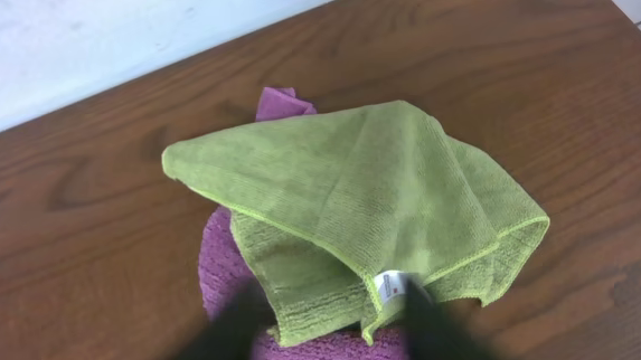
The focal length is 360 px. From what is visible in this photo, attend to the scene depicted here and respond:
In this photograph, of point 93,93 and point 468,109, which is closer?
point 468,109

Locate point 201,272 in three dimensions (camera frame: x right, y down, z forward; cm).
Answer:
(-8.6, 6.7, 26.5)

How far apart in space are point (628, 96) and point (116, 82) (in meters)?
0.477

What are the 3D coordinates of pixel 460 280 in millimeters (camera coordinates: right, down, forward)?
(94, 67, 243)

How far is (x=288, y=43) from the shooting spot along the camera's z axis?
0.356 m

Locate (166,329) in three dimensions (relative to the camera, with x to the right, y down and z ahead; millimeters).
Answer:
(-118, 114, 281)

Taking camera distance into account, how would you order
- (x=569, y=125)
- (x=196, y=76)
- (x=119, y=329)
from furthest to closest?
(x=196, y=76), (x=569, y=125), (x=119, y=329)

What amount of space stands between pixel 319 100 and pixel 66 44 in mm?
231

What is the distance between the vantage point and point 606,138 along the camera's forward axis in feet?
0.981

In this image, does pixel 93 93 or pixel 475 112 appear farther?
pixel 93 93

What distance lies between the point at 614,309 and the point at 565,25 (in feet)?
0.833

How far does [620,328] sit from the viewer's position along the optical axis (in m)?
0.256

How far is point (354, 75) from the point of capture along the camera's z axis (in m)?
0.337

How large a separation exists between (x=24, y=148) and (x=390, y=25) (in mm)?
372

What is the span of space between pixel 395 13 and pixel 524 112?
155mm

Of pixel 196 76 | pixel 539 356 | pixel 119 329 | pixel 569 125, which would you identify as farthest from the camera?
pixel 196 76

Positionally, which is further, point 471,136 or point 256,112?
point 256,112

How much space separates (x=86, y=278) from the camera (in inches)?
11.73

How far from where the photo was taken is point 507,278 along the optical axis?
0.262m

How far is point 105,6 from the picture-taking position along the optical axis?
0.306m

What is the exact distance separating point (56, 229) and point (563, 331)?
0.410 metres

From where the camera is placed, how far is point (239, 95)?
1.118ft

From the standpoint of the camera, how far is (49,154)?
0.339 metres
